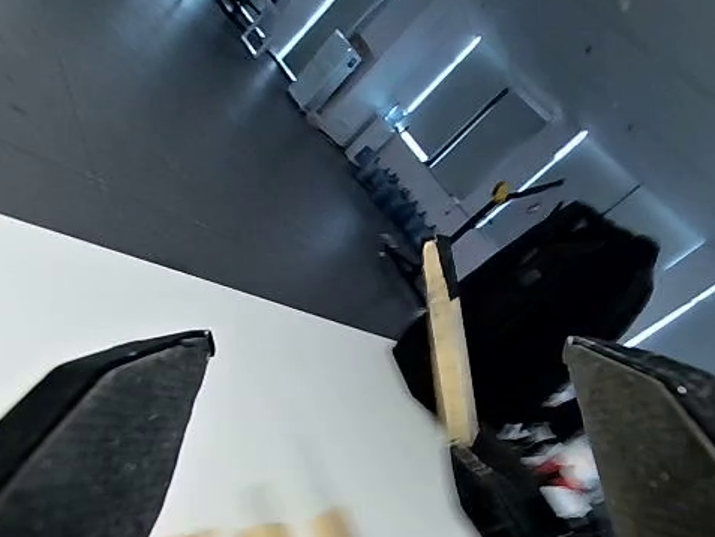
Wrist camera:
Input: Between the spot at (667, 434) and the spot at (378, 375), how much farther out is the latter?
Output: 26.6 inches.
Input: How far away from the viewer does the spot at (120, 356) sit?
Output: 2.9 inches.
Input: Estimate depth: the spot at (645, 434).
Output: 2.4 inches.
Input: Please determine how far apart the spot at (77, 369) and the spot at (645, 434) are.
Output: 3.3 inches.
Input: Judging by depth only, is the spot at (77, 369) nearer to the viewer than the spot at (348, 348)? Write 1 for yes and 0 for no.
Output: 1
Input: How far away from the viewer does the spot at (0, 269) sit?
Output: 13.6 inches.
